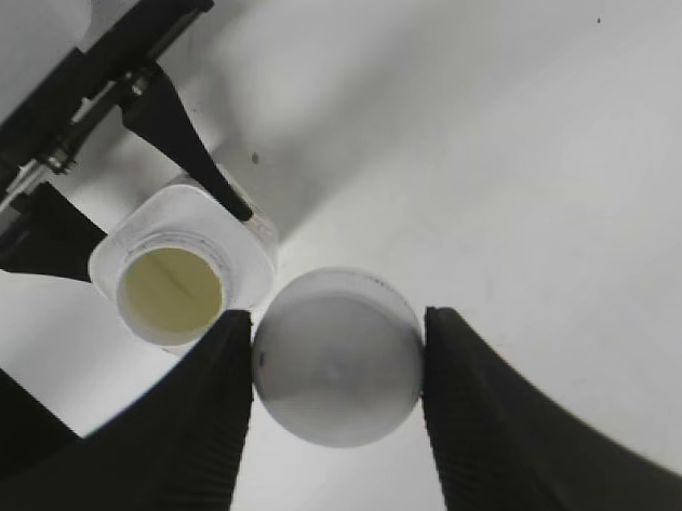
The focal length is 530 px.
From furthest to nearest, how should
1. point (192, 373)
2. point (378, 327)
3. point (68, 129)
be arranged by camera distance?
point (68, 129), point (378, 327), point (192, 373)

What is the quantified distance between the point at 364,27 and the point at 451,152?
0.081 metres

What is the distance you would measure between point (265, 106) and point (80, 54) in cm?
10.9

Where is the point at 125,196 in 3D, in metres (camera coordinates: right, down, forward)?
(-0.115, -0.032, 0.286)

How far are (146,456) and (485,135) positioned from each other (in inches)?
10.35

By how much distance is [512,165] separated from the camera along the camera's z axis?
29.6 centimetres

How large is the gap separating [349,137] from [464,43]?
0.078 m

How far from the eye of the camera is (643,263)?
0.313 metres

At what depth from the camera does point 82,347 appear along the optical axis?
30.1cm

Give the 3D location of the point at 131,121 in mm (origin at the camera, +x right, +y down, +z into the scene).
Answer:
(-77, -49, 195)

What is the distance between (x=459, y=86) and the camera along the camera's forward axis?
285 millimetres

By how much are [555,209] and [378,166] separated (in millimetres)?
104

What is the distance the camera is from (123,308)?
17.0 cm

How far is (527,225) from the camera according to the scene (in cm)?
30.4

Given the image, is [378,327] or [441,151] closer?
[378,327]

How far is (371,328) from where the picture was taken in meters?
0.111

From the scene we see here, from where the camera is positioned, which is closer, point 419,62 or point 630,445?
point 419,62

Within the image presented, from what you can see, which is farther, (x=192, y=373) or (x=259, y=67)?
(x=259, y=67)

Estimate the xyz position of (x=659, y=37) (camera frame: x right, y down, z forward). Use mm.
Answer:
(173, -119, 285)

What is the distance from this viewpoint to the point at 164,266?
0.561 ft

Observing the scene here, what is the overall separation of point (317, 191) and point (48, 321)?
0.164 m

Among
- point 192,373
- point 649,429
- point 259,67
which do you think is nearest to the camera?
point 192,373

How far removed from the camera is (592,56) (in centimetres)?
28.5
